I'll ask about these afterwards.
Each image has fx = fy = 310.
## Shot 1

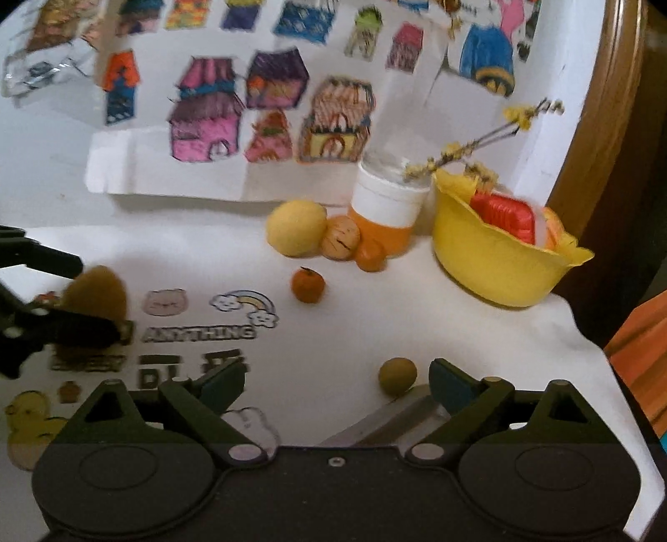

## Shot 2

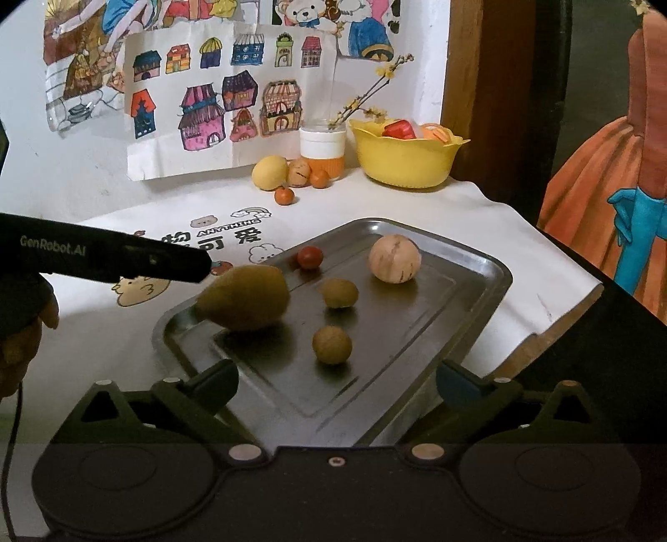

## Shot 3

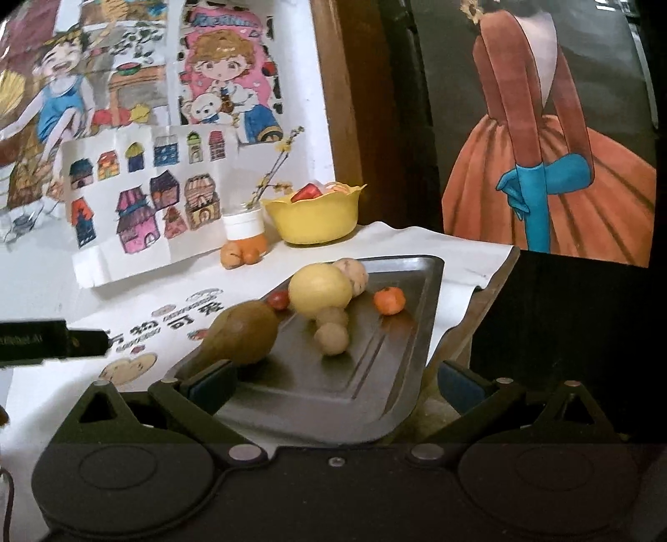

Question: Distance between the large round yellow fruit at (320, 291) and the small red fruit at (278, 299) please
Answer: Roughly 7.5cm.

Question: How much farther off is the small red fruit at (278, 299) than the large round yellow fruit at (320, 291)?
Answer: Roughly 5.6cm.

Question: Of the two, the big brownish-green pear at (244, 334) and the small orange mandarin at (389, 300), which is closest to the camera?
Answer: The big brownish-green pear.

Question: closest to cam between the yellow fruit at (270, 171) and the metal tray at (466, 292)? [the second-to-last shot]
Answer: The metal tray.

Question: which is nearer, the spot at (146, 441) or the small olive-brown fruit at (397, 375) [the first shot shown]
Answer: The spot at (146, 441).

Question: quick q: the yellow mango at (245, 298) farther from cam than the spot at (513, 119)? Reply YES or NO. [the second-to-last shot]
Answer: NO.

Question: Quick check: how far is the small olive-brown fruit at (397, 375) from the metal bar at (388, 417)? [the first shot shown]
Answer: Roughly 3.1cm.

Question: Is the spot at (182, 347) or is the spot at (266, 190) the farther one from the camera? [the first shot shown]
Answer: The spot at (266, 190).

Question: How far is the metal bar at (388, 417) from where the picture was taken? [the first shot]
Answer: Roughly 18.1cm.

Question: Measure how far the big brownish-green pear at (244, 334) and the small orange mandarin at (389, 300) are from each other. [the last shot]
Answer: Roughly 13.1cm.

